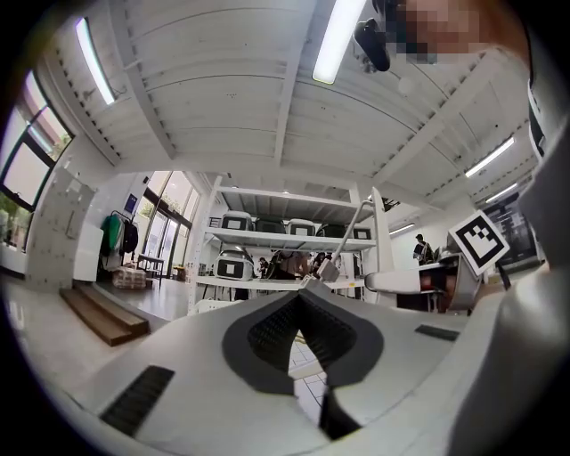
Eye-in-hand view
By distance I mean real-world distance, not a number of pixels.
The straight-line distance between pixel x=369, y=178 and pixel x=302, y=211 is 1.78 m.
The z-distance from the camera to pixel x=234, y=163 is 1.94 m.
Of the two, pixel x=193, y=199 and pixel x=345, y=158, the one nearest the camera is pixel x=345, y=158.
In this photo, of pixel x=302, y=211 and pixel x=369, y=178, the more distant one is pixel x=369, y=178.
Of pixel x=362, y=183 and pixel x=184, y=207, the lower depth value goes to pixel x=362, y=183.
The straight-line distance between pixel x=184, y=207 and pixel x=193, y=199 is 0.65 m.
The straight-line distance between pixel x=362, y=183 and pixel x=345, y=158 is 0.63 m.
